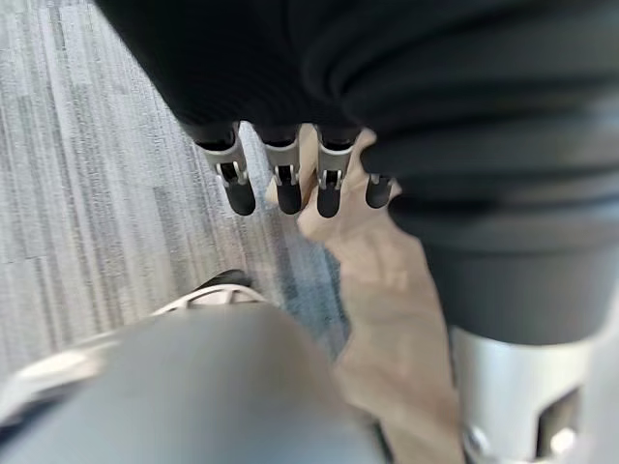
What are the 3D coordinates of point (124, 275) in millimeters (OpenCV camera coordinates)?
(-342, 62, 519)

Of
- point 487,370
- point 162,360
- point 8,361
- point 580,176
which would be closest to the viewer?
point 580,176

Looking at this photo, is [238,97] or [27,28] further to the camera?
[27,28]

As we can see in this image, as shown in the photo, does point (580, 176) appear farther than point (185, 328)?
No

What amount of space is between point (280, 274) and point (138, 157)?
0.341m

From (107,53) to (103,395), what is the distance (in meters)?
0.675

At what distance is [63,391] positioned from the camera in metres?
0.154

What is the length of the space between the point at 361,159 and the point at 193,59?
4.4cm

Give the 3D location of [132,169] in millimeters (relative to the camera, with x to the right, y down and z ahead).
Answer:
(-339, -131, 539)

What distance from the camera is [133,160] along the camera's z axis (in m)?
0.541

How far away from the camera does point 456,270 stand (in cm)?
6.2

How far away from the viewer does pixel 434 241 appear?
62mm

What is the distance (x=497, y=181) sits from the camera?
51mm

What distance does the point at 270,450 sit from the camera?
0.353ft

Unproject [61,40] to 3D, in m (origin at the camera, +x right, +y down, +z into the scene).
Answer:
(-0.487, -0.383, 0.550)

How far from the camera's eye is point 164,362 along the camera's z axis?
152mm

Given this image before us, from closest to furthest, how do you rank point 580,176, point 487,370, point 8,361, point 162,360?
point 580,176, point 487,370, point 162,360, point 8,361

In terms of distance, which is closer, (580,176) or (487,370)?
(580,176)

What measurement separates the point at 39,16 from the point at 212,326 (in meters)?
0.770

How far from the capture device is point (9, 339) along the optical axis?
48.7 centimetres

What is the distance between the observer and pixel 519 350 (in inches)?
2.44

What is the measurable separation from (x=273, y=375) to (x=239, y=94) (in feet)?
0.421

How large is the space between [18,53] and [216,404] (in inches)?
30.84
